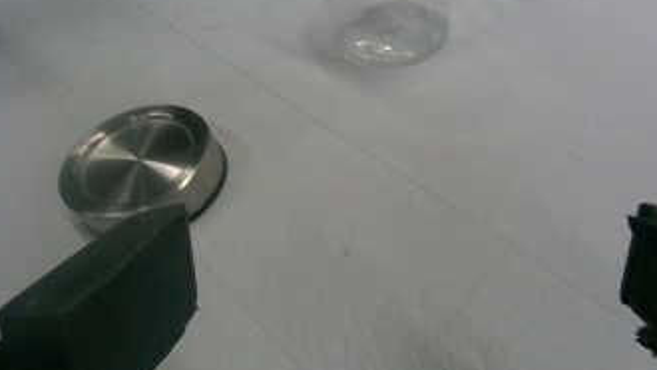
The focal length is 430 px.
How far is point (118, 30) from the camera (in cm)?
30.8
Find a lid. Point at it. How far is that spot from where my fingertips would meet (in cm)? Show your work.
Where the fingertips would meet: pixel (401, 217), depth ≈ 11.2 cm
Lid: pixel (140, 166), depth ≈ 20.2 cm
Ahead = object depth − fingertip depth = 20.2 − 11.2 = 9.0 cm
Right of the fingertips ≈ -11.5 cm
Down from the fingertips ≈ -1.9 cm
Straight-line distance = √(ahead² + right² + down²) = √(9.0² + (-11.5)² + (-1.9)²) = 14.7 cm
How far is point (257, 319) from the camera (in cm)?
17.1
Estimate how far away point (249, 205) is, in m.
0.205
